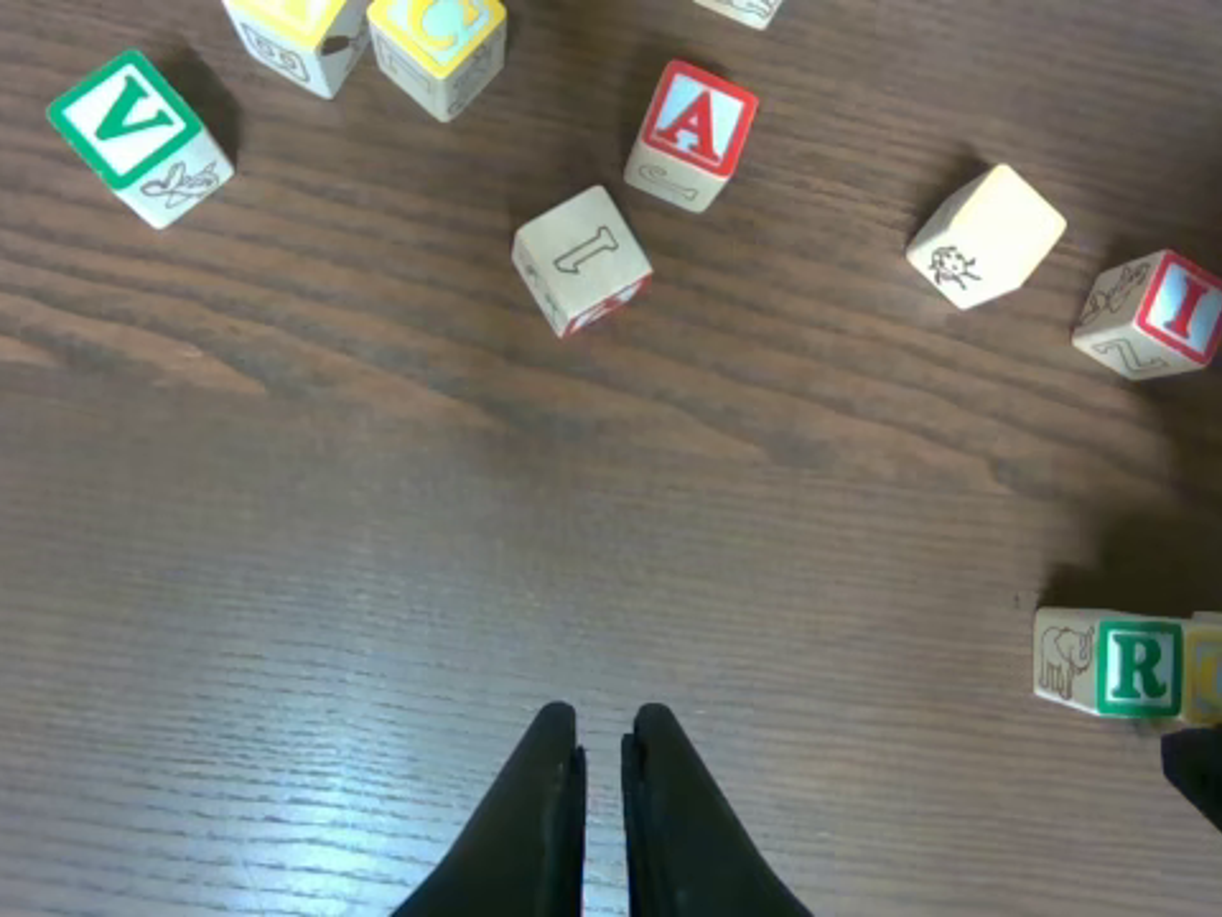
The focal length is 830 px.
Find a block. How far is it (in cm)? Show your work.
Location: (123, 118)
Edge pixels: (100, 178), (185, 101)
Size in pixels = √((185 − 100)² + (178 − 101)²) = 115 px
Physical size ≈ 3.1 cm
Distance from the camera = focal length × physical size ÷ size in pixels = 830 × 3.1 ÷ 115 = 22.4 cm
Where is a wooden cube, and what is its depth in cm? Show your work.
Location: (464, 47)
Edge pixels: (380, 61), (502, 61)
Size in pixels = 502 − 380 = 122 px
Physical size ≈ 3.7 cm
Distance from the camera = focal length × physical size ÷ size in pixels = 830 × 3.7 ÷ 122 = 25.2 cm
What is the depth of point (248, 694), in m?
0.247
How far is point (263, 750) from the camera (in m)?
0.246
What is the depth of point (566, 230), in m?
0.236
